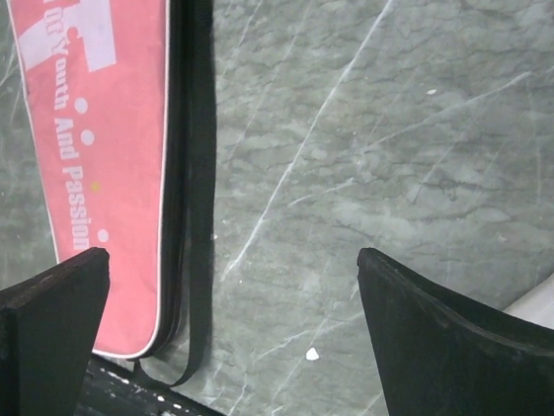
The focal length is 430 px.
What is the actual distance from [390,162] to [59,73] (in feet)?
0.840

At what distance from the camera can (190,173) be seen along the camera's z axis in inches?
12.18

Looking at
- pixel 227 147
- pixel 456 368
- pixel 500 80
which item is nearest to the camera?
pixel 456 368

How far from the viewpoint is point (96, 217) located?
0.330 metres

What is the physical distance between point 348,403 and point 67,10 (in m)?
0.347

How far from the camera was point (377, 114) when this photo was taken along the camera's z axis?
258 millimetres

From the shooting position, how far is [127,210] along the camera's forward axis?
31.8 cm

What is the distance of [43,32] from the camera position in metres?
0.320

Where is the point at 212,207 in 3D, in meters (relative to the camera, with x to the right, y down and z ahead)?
(-0.047, -0.001, 0.308)

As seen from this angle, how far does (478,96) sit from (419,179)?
0.177 feet

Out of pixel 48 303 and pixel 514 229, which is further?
pixel 514 229

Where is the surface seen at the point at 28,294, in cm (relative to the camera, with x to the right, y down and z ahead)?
(-5.7, 2.0, 9.4)

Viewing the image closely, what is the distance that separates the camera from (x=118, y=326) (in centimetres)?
32.9

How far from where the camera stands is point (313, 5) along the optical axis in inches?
10.41

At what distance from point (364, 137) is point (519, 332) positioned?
0.196 m

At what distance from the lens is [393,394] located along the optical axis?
0.116 m

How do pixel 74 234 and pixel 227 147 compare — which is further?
pixel 74 234

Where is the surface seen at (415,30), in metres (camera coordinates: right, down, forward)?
(0.078, -0.101, 0.245)

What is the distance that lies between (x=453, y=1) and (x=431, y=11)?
12 millimetres

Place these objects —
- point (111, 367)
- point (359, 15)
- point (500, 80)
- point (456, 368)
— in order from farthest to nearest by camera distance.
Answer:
point (111, 367)
point (359, 15)
point (500, 80)
point (456, 368)

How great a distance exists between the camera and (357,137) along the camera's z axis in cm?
26.4

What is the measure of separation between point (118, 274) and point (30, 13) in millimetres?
220

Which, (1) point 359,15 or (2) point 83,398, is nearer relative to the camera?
(1) point 359,15
